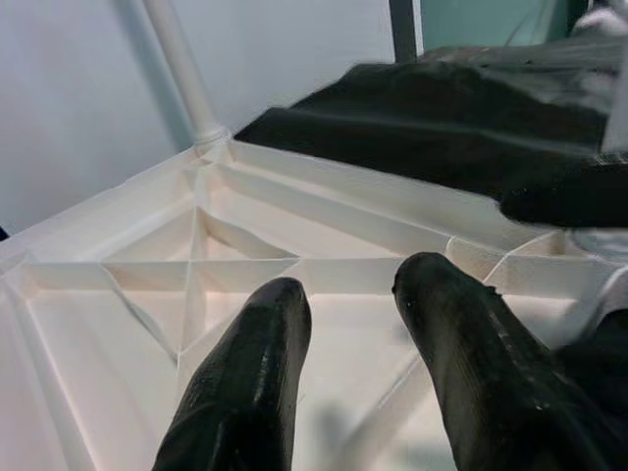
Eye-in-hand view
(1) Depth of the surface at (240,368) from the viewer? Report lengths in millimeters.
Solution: 64
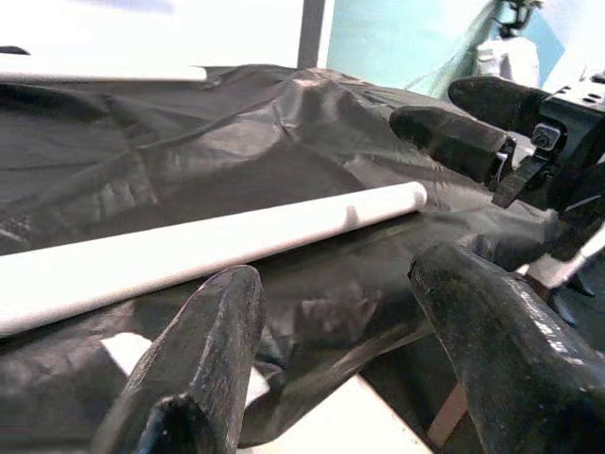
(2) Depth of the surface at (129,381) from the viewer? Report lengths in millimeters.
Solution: 61
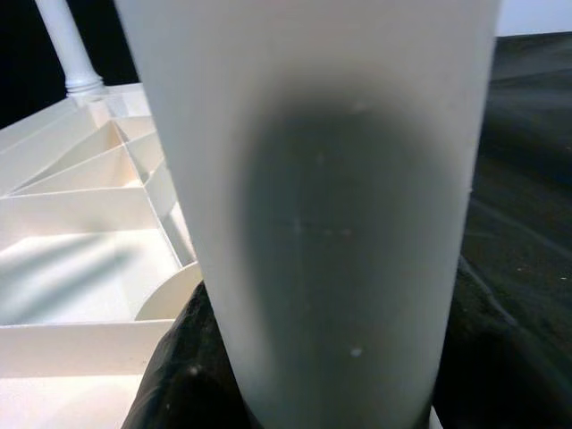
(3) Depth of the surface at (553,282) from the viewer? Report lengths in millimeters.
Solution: 169
